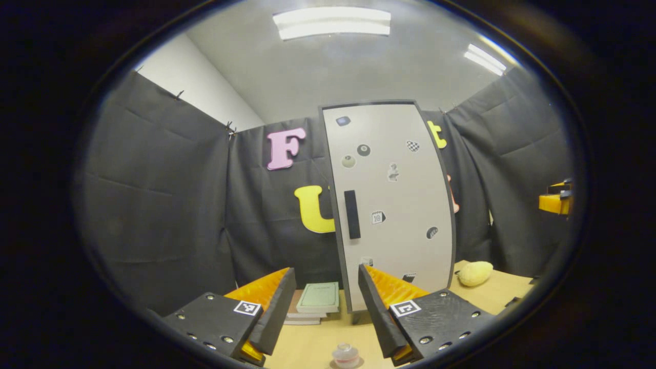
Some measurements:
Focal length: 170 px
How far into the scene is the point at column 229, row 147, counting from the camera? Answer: 47.3 inches
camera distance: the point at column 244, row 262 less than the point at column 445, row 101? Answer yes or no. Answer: Yes
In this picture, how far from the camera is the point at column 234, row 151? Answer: 46.6 inches
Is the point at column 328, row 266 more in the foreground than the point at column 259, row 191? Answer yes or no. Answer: Yes
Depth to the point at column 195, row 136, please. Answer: 32.1 inches
